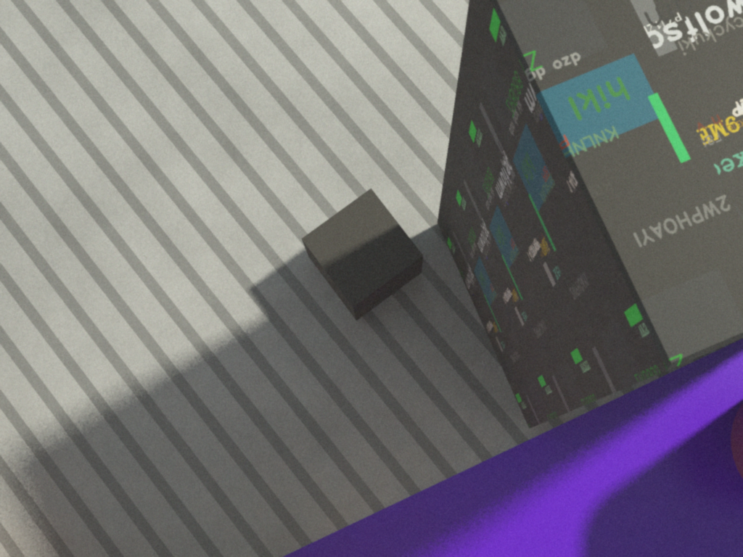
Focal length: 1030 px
Query: Work out how far point (326,193) is from the camera's viewpoint.
A) 635 mm
B) 341 mm
Result: B
Query: how much behind point (701,1) is point (465,202)
A) 332 mm
B) 103 mm
C) 57 mm
D) 185 mm
Result: B
Query: what depth is the cube at (363,254) at
A) 147 mm
B) 656 mm
C) 310 mm
Result: C
